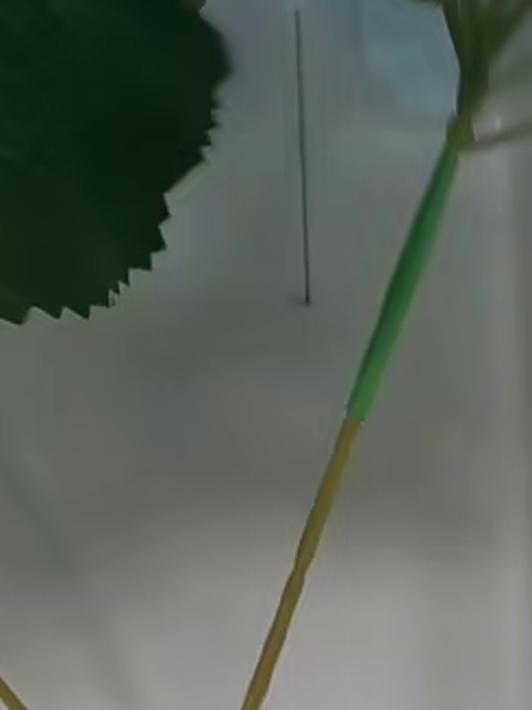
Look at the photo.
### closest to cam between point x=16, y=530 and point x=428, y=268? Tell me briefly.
Point x=16, y=530 is the nearer one.

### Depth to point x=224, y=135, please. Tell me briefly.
Looks like 0.214 metres.

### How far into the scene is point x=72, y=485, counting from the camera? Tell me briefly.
0.195 metres from the camera.

